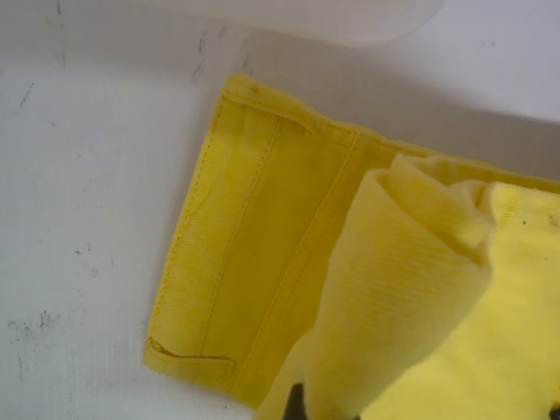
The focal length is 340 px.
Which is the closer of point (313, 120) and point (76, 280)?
point (313, 120)

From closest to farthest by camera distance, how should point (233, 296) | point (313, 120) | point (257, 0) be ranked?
point (257, 0) < point (313, 120) < point (233, 296)

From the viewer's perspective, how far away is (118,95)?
19.9cm

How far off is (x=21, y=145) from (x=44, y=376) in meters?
0.131

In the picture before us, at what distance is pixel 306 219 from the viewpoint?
19.8cm

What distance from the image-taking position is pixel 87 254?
0.215m

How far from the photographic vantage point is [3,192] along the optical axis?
0.206m

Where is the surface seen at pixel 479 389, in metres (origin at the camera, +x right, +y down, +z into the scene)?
(0.136, 0.114, 0.213)

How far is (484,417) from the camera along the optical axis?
220 millimetres

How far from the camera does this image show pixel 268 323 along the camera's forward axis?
0.701 ft

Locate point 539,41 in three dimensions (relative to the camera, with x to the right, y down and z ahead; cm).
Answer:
(17.3, -10.5, 20.4)

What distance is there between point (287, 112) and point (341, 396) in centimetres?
14.8

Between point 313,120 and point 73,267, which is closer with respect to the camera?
point 313,120

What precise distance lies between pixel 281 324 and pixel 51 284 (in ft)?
0.450

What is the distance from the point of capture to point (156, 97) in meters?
0.200

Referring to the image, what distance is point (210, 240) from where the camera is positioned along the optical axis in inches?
8.11

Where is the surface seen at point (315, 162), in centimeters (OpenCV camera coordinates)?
(2.2, -2.6, 19.3)

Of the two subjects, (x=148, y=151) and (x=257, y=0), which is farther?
(x=148, y=151)

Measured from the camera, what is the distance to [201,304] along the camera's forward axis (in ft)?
0.707

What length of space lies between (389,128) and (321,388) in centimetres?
16.9

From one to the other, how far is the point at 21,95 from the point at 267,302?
17.0cm

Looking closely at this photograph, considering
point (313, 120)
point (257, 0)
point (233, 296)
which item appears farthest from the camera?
point (233, 296)

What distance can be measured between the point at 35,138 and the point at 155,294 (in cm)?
10.4
